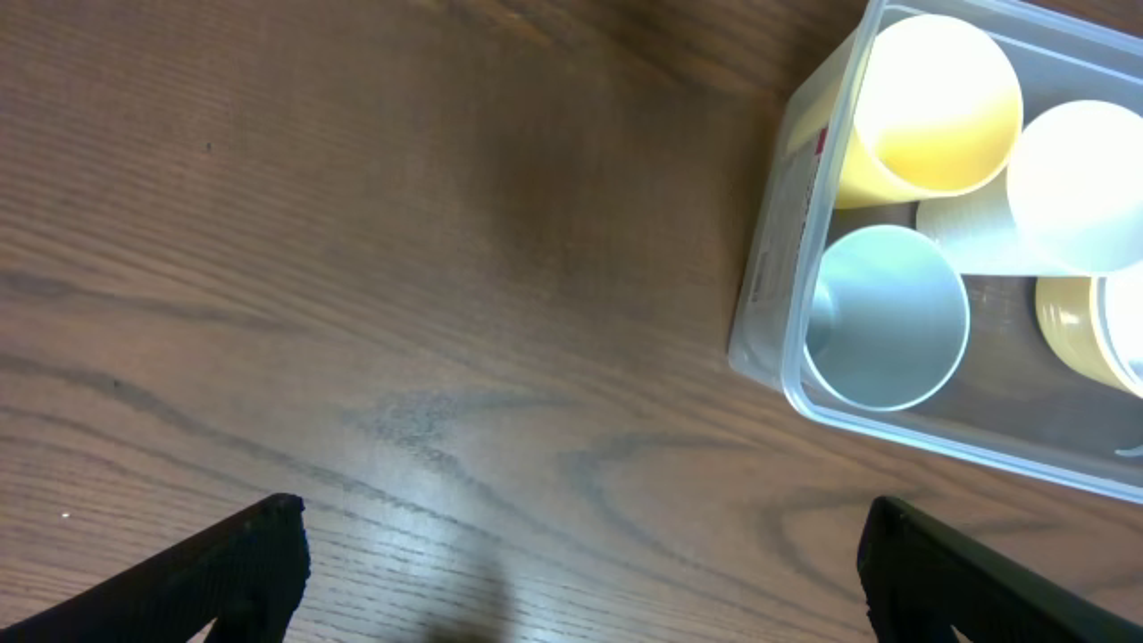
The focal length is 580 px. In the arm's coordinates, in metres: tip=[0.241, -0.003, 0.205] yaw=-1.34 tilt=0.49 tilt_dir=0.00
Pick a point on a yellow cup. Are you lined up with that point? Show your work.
Yellow cup: at (938, 116)
Going straight down, the gripper lands at: (524, 392)
Gap right in the image: about 0.185 m
Gap up in the image: about 0.134 m
Image right, in the arm's axes = (cos(yaw), sin(yaw)) = (cos(-1.34), sin(-1.34)) = (0.229, -0.973)
Image up, in the arm's axes = (-sin(yaw), cos(yaw)) = (0.973, 0.229)
Move = gap right * image right + gap up * image up = 0.185 * (0.229, -0.973) + 0.134 * (0.973, 0.229) = (0.173, -0.149) m
Target = tip + move = (0.241, -0.003) + (0.173, -0.149) = (0.414, -0.152) m
Length of the move = sqrt(0.173^2 + (-0.149)^2) = 0.228 m
Lined up (within 0.02 m)? 0.228 >= 0.02, so no
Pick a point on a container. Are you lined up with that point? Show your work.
Container: at (1022, 418)
Going straight down, the gripper lands at: (524, 392)
Gap right in the image: about 0.292 m
Gap up in the image: about -0.014 m
Image right, in the arm's axes = (cos(yaw), sin(yaw)) = (cos(-1.34), sin(-1.34)) = (0.229, -0.973)
Image up, in the arm's axes = (-sin(yaw), cos(yaw)) = (0.973, 0.229)
Move = gap right * image right + gap up * image up = 0.292 * (0.229, -0.973) + (-0.014) * (0.973, 0.229) = (0.053, -0.287) m
Target = tip + move = (0.241, -0.003) + (0.053, -0.287) = (0.294, -0.290) m
Length of the move = sqrt(0.053^2 + (-0.287)^2) = 0.292 m
Lined up (within 0.02 m)? 0.292 >= 0.02, so no
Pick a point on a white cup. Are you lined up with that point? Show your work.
White cup: at (1049, 224)
Going straight down, the gripper lands at: (524, 392)
Gap right in the image: about 0.221 m
Gap up in the image: about 0.083 m
Image right, in the arm's axes = (cos(yaw), sin(yaw)) = (cos(-1.34), sin(-1.34)) = (0.229, -0.973)
Image up, in the arm's axes = (-sin(yaw), cos(yaw)) = (0.973, 0.229)
Move = gap right * image right + gap up * image up = 0.221 * (0.229, -0.973) + 0.083 * (0.973, 0.229) = (0.131, -0.196) m
Target = tip + move = (0.241, -0.003) + (0.131, -0.196) = (0.372, -0.199) m
Length of the move = sqrt(0.131^2 + (-0.196)^2) = 0.236 m
Lined up (within 0.02 m)? 0.236 >= 0.02, so no
